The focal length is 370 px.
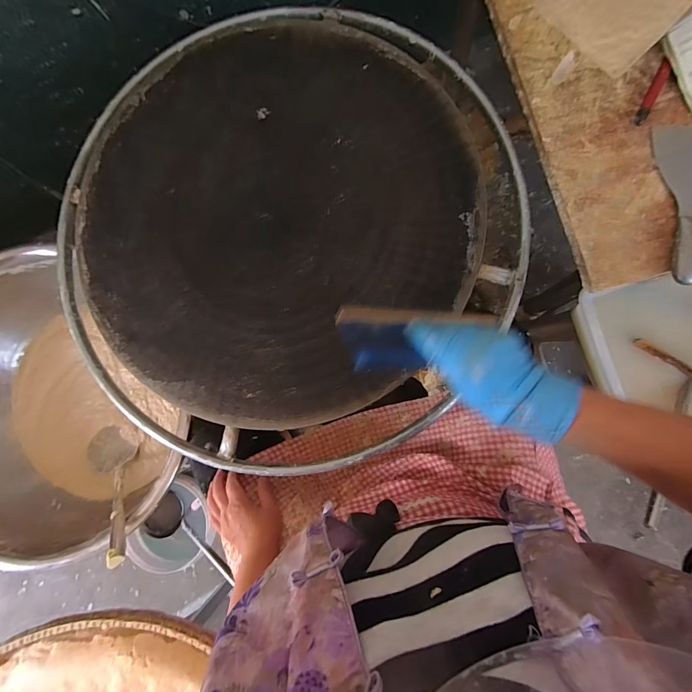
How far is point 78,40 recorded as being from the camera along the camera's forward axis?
771 mm

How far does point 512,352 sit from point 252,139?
1.526 ft

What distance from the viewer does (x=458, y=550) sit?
0.912ft

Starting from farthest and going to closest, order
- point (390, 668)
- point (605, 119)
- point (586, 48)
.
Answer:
point (605, 119), point (586, 48), point (390, 668)

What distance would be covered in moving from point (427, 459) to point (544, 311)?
671 mm

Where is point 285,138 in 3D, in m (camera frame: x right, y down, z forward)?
(-0.083, -0.292, 0.538)

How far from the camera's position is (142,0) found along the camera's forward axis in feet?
2.458

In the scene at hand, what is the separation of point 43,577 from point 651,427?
1583mm

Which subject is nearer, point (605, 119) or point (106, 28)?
point (605, 119)

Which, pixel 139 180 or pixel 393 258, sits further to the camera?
pixel 139 180

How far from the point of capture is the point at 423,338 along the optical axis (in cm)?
35.6

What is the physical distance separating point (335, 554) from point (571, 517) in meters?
0.392

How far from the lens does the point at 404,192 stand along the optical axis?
1.682 feet

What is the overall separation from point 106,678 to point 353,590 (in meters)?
0.669

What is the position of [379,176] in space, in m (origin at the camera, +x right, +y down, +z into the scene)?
(0.048, -0.234, 0.519)

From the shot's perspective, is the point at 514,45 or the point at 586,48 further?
the point at 514,45

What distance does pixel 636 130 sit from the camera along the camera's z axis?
50.5 cm

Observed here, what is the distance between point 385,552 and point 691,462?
0.891 ft

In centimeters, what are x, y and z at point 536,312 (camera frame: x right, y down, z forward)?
(53.9, -9.1, 100.8)

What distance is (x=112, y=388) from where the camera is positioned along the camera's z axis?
0.569 m

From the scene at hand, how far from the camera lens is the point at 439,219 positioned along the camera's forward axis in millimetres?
503

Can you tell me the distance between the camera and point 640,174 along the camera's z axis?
0.497 metres

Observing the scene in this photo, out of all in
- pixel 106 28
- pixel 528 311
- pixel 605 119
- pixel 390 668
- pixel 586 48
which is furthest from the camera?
pixel 528 311
